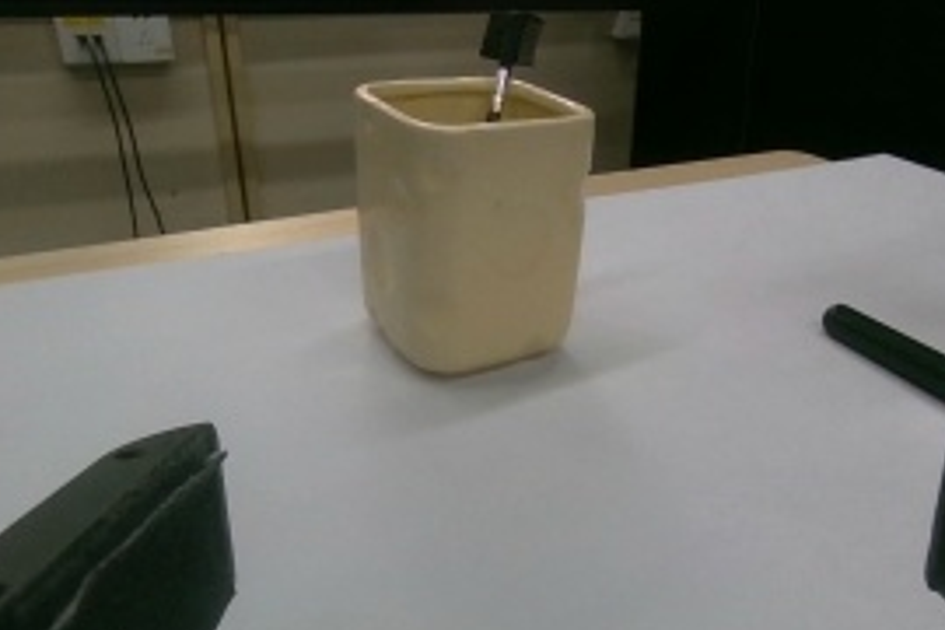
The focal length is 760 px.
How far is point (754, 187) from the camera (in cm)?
59.7
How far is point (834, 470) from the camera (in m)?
0.294
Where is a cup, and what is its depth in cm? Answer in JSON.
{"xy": [470, 183], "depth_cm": 28.1}
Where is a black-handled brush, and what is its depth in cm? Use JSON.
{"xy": [512, 36], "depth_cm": 34.2}
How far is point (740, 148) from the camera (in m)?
1.530
